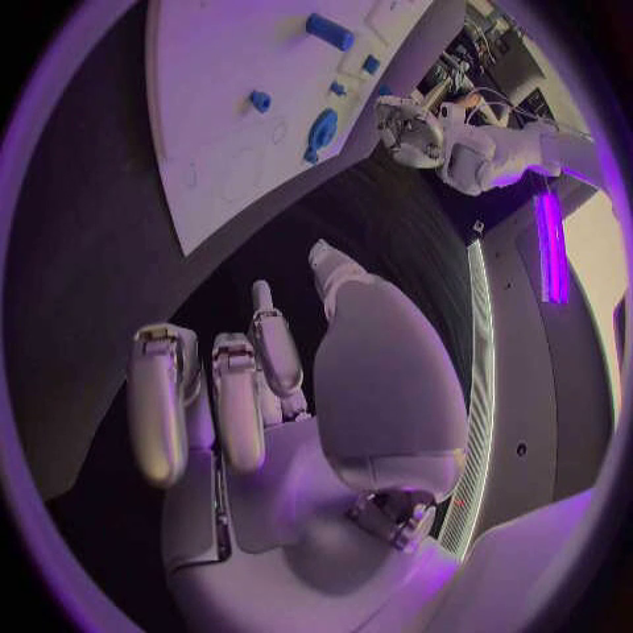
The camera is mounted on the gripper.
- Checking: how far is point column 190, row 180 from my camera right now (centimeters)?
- Its depth is about 11.9 cm.
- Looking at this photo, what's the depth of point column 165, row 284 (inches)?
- Depth: 7.0 in.
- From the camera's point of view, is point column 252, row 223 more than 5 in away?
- yes
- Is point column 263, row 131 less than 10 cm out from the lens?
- no
